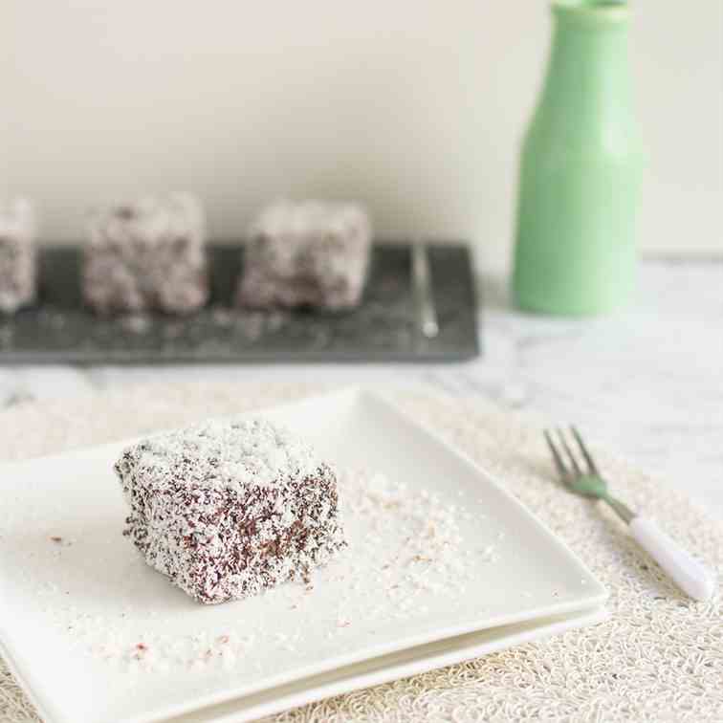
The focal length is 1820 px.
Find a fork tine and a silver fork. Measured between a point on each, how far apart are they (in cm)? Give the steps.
Fork tine: at (584, 451), depth ≈ 93.5 cm
Silver fork: at (636, 522), depth ≈ 87.0 cm
Difference across the image ≈ 3.5 cm
Depth difference = 93.5 − 87.0 = 6.5 cm
Straight-line distance = √(difference across the image² + depth difference²) = √(3.5² + 6.5²) = 7.4 cm
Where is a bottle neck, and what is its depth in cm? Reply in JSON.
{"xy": [588, 63], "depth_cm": 111.1}
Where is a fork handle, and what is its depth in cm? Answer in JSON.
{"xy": [673, 558], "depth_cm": 83.9}
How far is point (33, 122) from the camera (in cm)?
127.4
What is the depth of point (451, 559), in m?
0.813
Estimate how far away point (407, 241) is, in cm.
131.1
